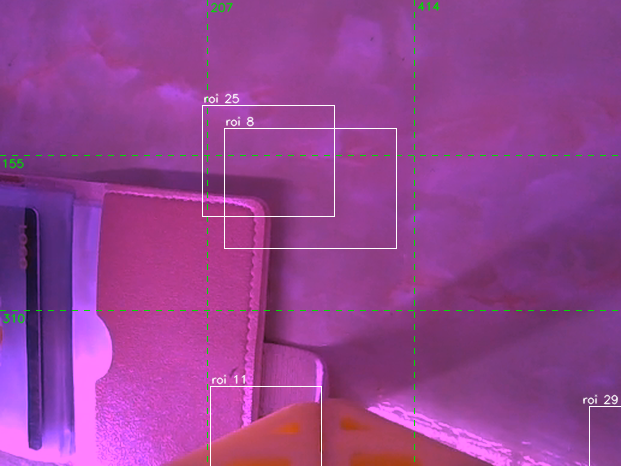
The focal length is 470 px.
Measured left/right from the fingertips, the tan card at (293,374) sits 0.7 centimetres to the left.
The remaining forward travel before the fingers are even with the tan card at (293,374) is 3.6 centimetres.
